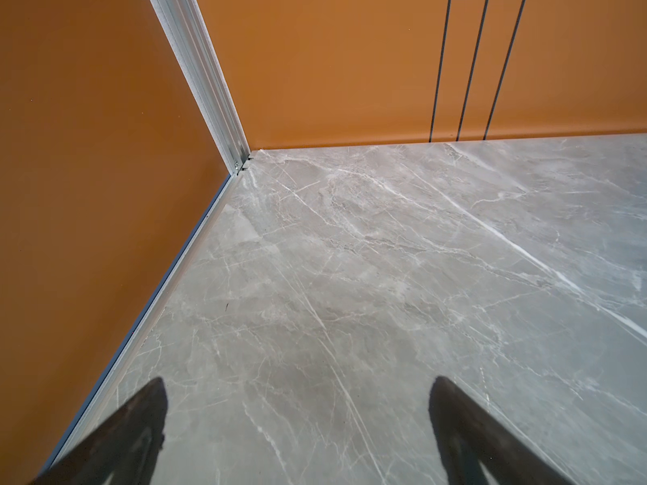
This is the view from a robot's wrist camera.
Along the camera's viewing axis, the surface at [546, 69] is 13.3in out.
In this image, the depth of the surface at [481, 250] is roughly 10.8in.
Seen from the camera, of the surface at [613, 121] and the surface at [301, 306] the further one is the surface at [613, 121].
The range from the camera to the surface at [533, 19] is 12.2in.
